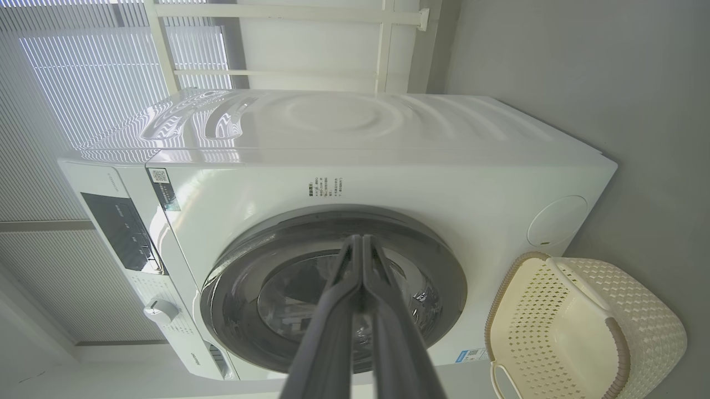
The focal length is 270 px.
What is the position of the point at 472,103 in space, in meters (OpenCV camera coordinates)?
(0.298, -0.294, 0.676)

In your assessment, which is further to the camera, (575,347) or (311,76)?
(311,76)

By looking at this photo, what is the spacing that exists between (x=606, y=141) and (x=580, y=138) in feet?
0.184

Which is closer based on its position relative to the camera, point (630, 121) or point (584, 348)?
point (630, 121)

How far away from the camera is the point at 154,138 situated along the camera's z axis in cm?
41.4

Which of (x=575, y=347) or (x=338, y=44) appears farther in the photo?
(x=338, y=44)

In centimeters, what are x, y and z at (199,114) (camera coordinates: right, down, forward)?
(-28.3, -19.7, 50.3)

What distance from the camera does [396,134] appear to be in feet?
1.521

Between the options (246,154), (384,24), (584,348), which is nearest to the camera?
(246,154)

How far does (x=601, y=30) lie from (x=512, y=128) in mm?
215

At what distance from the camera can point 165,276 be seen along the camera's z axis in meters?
0.469

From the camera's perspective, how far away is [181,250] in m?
0.430

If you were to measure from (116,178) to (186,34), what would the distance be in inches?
39.38

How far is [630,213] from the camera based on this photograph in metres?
0.419

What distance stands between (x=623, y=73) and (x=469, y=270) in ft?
1.351

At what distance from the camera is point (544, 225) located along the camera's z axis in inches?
17.69

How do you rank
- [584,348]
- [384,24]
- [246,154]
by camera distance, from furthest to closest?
[384,24]
[584,348]
[246,154]

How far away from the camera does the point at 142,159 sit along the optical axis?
1.174ft

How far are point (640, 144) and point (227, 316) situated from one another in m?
0.726

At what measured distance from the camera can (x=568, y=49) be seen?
0.524 m

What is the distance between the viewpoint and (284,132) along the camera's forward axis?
449 mm

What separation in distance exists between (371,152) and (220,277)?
0.965 ft

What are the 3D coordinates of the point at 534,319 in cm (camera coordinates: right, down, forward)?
(36.7, 20.0, 54.1)
